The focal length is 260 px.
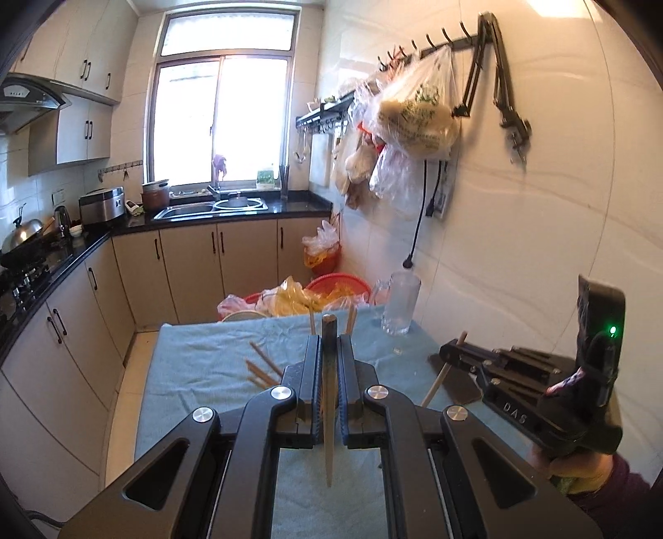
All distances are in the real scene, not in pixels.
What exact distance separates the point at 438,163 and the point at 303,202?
1174 millimetres

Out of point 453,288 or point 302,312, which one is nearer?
point 453,288

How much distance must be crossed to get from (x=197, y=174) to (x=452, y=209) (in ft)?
6.145

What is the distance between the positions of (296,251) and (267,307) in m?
0.672

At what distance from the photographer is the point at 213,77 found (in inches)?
55.11

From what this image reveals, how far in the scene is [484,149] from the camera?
0.511m

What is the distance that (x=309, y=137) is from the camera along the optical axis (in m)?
1.691

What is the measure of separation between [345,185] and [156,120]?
168.4cm

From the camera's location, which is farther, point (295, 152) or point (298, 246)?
point (295, 152)

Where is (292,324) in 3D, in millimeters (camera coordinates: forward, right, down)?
(655, -98, 127)

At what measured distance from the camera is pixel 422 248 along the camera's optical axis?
32.18 inches

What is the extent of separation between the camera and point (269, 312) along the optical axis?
3.266 feet

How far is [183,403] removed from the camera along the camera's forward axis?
385mm

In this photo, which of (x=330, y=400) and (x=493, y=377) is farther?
(x=493, y=377)

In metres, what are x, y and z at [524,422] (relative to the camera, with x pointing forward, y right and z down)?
(0.099, 0.116, 0.087)

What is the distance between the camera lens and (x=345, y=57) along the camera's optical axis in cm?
111.3

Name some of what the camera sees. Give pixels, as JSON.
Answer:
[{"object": "wooden chopstick", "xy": [329, 435]}]

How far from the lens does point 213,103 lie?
150.0 cm
